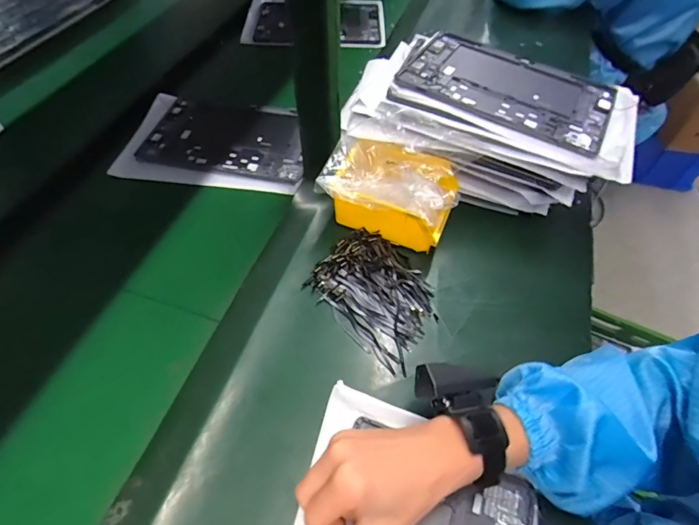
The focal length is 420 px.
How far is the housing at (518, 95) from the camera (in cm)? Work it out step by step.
Endpoints: (408, 56), (607, 125)
True size ≈ 26.7 cm
Apparent size = √((607 - 408)² + (125 - 56)²) = 211 px
Depth = focal length × true size / apparent size = 420 × 26.7 / 211 = 53.1 cm
